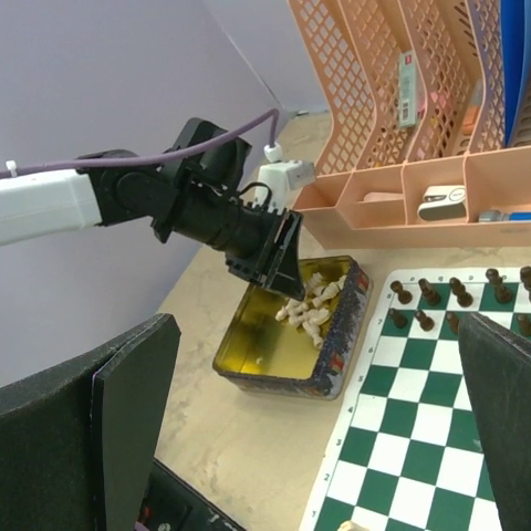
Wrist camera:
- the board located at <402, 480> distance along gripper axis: 4.7cm
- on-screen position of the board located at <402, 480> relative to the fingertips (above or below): below
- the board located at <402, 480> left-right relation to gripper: right
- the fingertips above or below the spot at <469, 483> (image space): above
